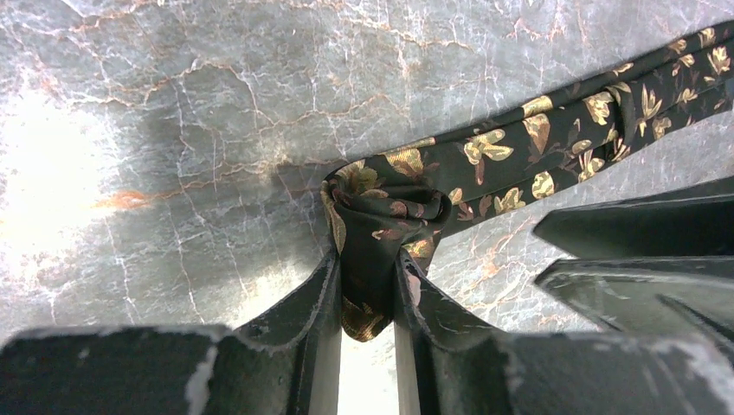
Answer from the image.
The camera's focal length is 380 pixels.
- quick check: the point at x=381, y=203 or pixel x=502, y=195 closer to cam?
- the point at x=381, y=203
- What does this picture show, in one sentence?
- It shows dark gripper fingers at the bunched end of a black and gold floral fabric strip on a veined, marble-look surface.
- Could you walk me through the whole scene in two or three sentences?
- A long, folded strip of black fabric with a gold floral pattern stretches across a grey marble-look surface with white and rusty veins. The dark fingers of a gripper reach in from the bottom around the bunched end of the fabric. More dark, pointed parts stick in from the right side.
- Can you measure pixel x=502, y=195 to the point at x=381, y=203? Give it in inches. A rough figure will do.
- roughly 4 in
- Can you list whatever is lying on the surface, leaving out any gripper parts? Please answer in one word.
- Fabric
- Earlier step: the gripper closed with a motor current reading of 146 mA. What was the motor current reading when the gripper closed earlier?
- 146 mA
